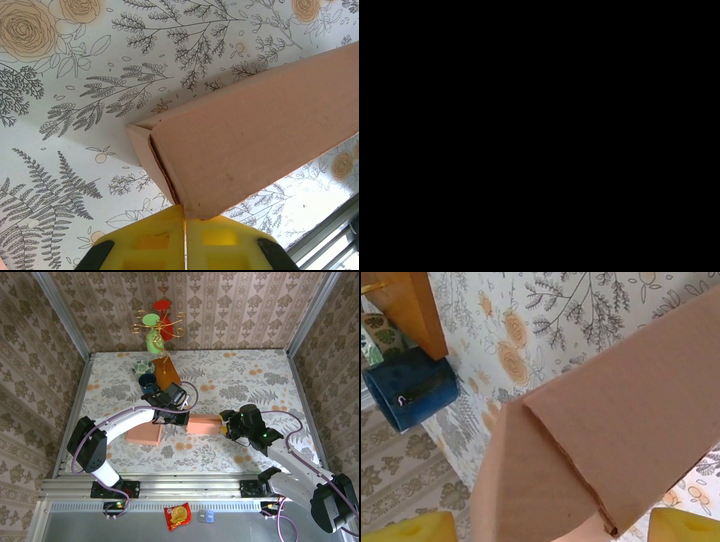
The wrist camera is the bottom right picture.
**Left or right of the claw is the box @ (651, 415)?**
right

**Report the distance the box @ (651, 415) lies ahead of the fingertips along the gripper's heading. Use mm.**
24 millimetres

